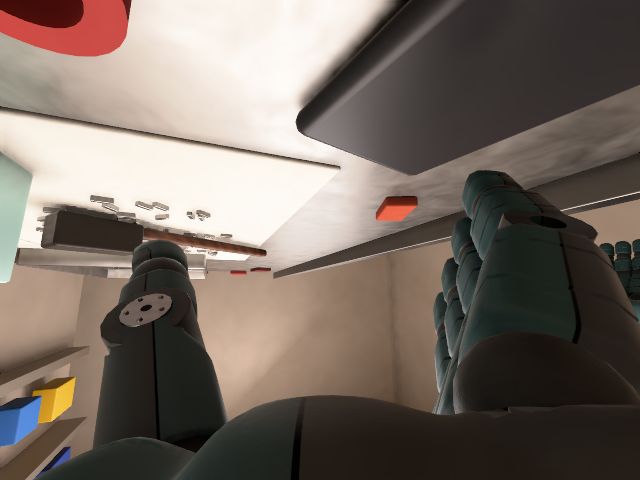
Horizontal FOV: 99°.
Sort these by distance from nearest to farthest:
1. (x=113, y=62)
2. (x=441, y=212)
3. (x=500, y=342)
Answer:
(x=500, y=342), (x=113, y=62), (x=441, y=212)

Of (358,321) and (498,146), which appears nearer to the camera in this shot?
(498,146)

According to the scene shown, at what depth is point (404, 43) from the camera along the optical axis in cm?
14.4

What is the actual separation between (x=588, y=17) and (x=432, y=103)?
0.078m

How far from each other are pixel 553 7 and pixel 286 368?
2942 mm

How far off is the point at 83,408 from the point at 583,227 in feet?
9.983

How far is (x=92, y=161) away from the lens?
11.77 inches

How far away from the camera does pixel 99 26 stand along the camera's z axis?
13.0 centimetres

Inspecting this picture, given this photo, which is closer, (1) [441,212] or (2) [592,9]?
(2) [592,9]

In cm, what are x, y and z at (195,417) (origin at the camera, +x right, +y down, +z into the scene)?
(-3.4, 4.8, 7.5)

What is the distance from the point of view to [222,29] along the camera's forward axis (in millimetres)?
157

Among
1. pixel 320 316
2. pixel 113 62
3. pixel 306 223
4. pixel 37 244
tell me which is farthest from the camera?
pixel 320 316

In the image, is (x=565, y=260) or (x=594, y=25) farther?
(x=594, y=25)

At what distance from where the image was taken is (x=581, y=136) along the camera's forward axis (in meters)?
0.270

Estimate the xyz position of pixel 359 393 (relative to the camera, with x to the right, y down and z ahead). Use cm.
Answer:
(42.1, 163.6, 292.2)

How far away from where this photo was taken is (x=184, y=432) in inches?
2.77

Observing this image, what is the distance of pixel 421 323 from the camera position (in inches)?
110.59

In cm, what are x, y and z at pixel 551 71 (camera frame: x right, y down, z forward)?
(13.6, -9.9, 16.1)

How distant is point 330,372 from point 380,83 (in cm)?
305.7

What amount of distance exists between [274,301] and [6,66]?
270.0cm

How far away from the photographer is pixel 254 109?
22.6 cm

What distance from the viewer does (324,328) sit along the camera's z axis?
9.542 ft

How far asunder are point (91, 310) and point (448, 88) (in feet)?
9.473
